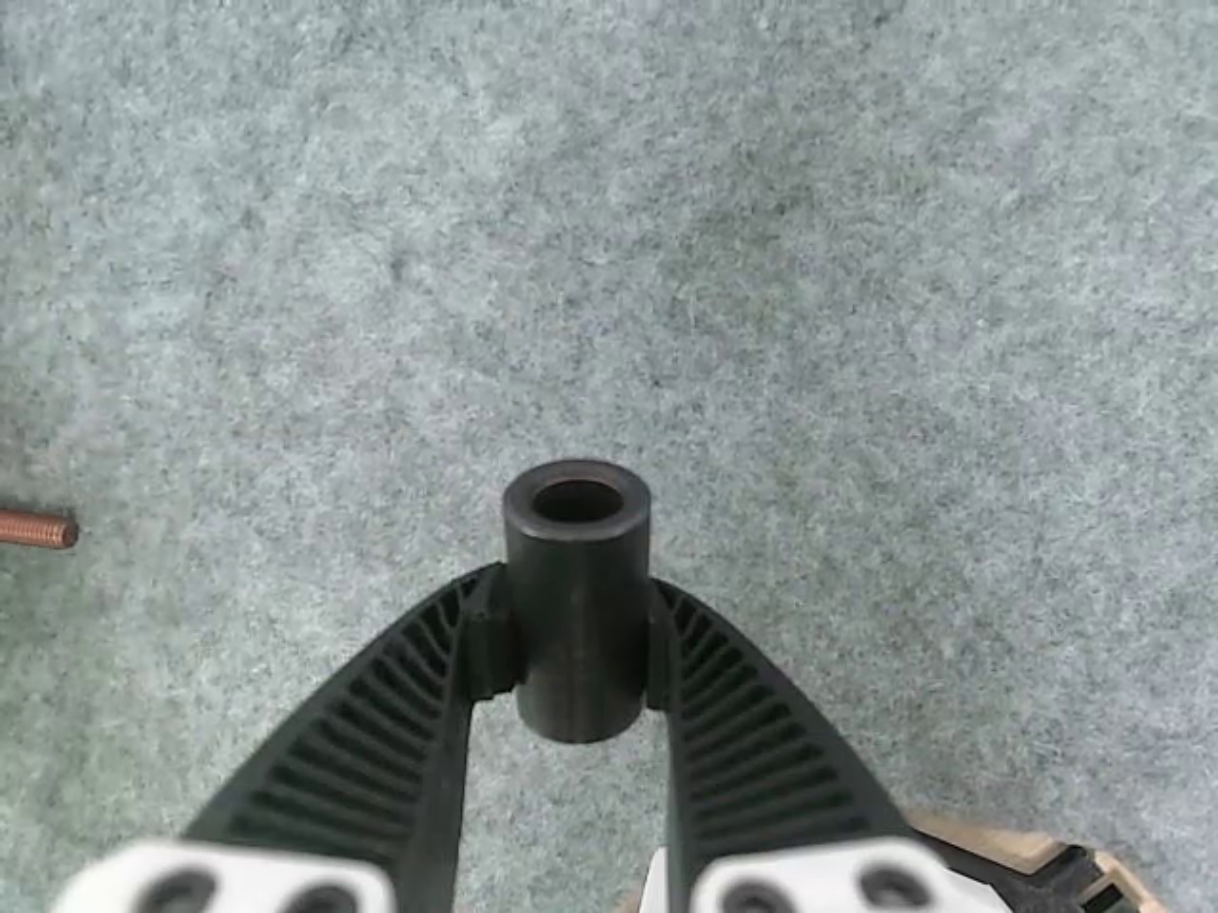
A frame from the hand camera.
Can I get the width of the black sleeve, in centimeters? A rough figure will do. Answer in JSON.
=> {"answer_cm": 2}
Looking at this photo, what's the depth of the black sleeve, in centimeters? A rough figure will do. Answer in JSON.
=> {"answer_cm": 11}
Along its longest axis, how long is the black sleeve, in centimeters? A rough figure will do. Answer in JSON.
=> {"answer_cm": 4}
